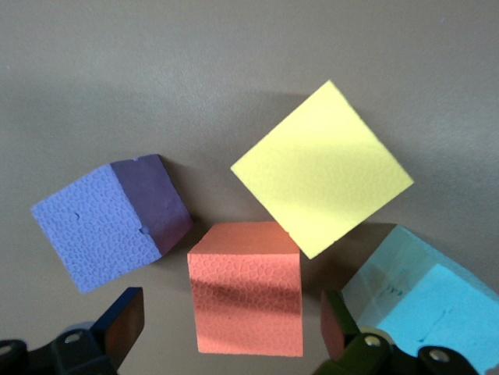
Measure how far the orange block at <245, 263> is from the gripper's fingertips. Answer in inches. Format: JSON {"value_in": 1.0}
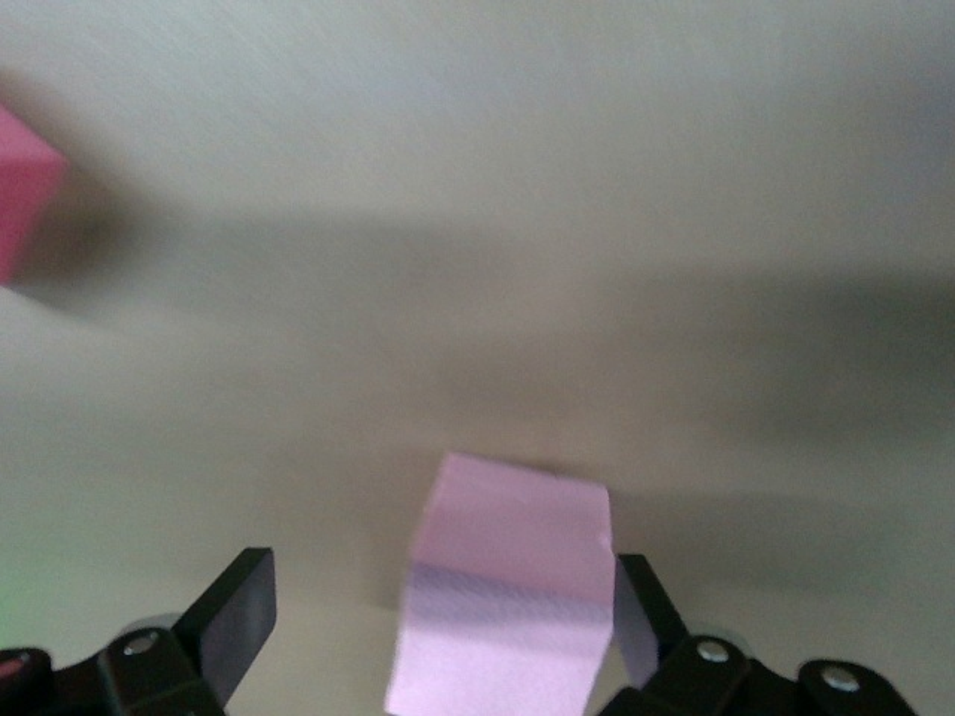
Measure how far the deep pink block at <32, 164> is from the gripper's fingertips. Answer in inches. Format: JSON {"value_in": 7.2}
